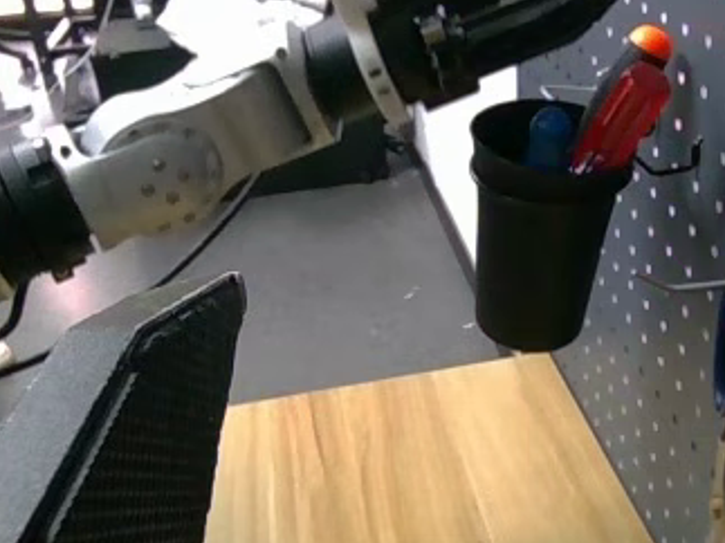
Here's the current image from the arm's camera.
[request] In this image, is the spot at pixel (223, 398) over 0.2 meters away from the camera? (yes/no)
[reply] no
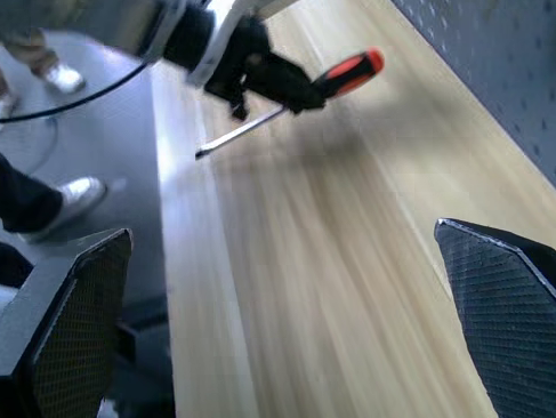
[request] In this image, is the spot at pixel (445, 387) over 0.4 meters away from the camera? (yes/no)
[reply] no
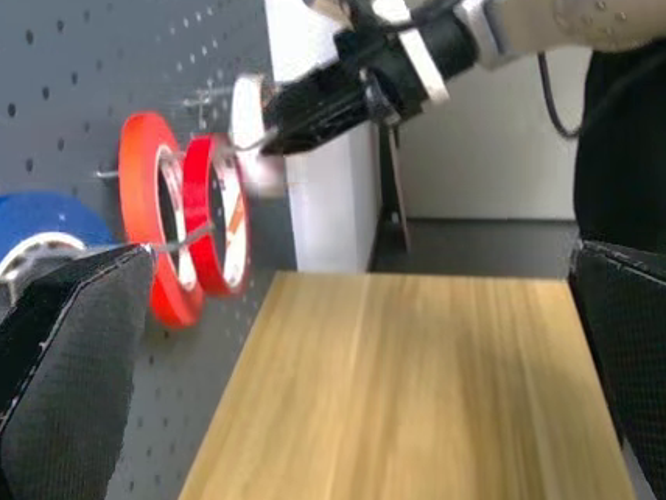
[request] In this image, is the spot at pixel (439, 408) over 0.8 meters away from the camera? (yes/no)
[reply] no
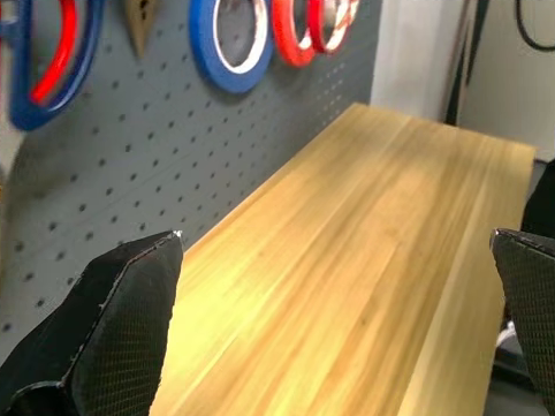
[request] In this image, is the spot at pixel (200, 103) over 0.2 meters away from the camera? (yes/no)
[reply] yes
